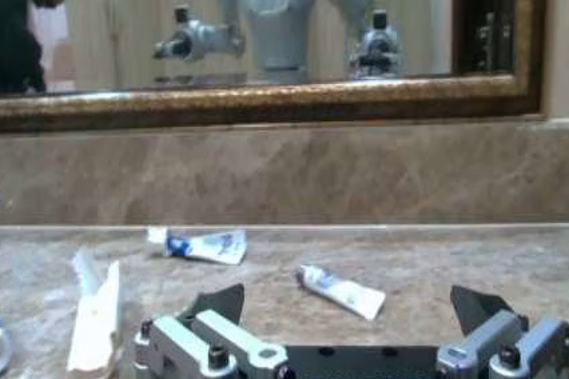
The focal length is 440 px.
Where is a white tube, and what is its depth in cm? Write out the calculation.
Position in the image: (342, 292)
Endpoints: (296, 274), (381, 308)
Size in the image = √((381 − 296)² + (308 − 274)²) = 92 px
Real size ≈ 11.2 cm
Distance from the camera = focal length × real size ÷ size in the image = 440 × 11.2 ÷ 92 = 53.6 cm
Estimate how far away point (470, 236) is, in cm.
65.1
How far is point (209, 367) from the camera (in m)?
0.12
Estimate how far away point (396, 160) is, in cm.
66.0
